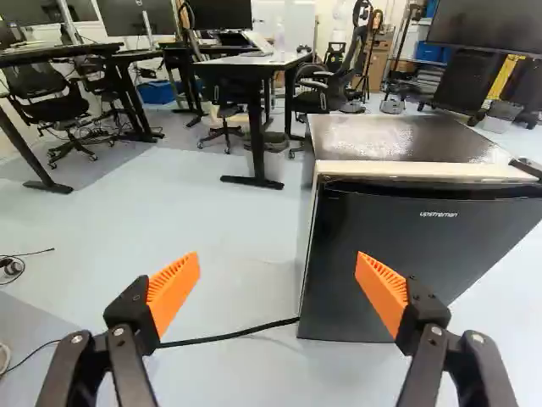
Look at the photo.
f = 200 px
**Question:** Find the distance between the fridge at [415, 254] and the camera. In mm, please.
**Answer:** 463 millimeters

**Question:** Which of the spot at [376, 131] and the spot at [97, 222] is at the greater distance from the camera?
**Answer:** the spot at [97, 222]

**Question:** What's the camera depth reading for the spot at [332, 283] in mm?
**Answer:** 565 millimeters

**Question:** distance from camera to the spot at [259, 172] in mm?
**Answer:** 1596 millimeters

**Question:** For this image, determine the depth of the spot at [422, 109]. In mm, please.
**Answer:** 3612 millimeters

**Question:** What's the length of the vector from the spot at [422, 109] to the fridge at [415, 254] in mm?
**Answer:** 4339 millimeters

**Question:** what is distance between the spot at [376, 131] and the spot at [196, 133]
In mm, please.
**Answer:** 2745 millimeters

